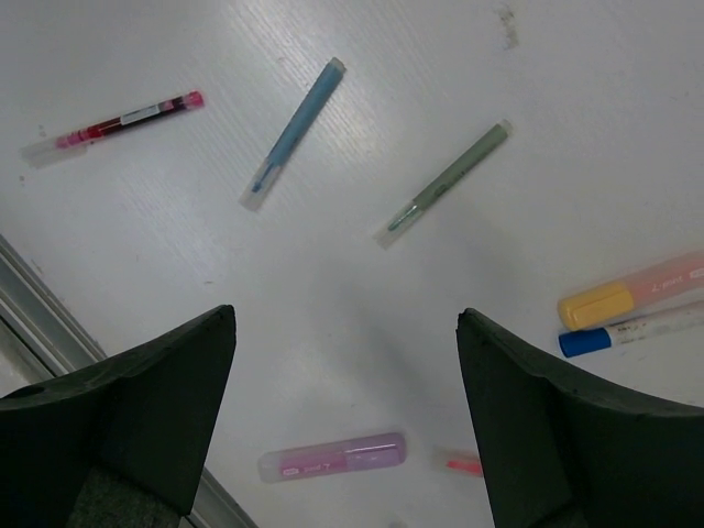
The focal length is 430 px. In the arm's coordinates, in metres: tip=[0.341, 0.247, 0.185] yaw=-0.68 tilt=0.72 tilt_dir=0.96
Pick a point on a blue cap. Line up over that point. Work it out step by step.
Blue cap: at (575, 343)
Going straight down, the gripper lands at: (370, 252)
Gap right in the image ≈ 0.147 m
Gap up in the image ≈ -0.064 m
Image right, in the arm's axes = (cos(yaw), sin(yaw)) = (cos(-0.68), sin(-0.68)) = (0.778, -0.629)
Image up, in the arm's axes = (-sin(yaw), cos(yaw)) = (0.629, 0.778)
Move = gap right × image right + gap up × image up = 0.147 × (0.778, -0.629) + (-0.064) × (0.629, 0.778) = (0.074, -0.142) m
Goal = tip + move = (0.341, 0.247) + (0.074, -0.142) = (0.415, 0.105) m
Distance to move = √(0.074² + (-0.142)²) = 0.160 m
Lined up to begin with (within 0.02 m)? 0.160 ≥ 0.02, so no
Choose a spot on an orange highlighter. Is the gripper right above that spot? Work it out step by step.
Orange highlighter: at (678, 275)
Going straight down, the gripper lands at: (370, 252)
Gap right in the image ≈ 0.215 m
Gap up in the image ≈ -0.014 m
Image right, in the arm's axes = (cos(yaw), sin(yaw)) = (cos(-0.68), sin(-0.68)) = (0.778, -0.629)
Image up, in the arm's axes = (-sin(yaw), cos(yaw)) = (0.629, 0.778)
Move = gap right × image right + gap up × image up = 0.215 × (0.778, -0.629) + (-0.014) × (0.629, 0.778) = (0.158, -0.146) m
Goal = tip + move = (0.341, 0.247) + (0.158, -0.146) = (0.499, 0.101) m
Distance to move = √(0.158² + (-0.146)²) = 0.215 m
Lined up (within 0.02 m)? 0.215 ≥ 0.02, so no
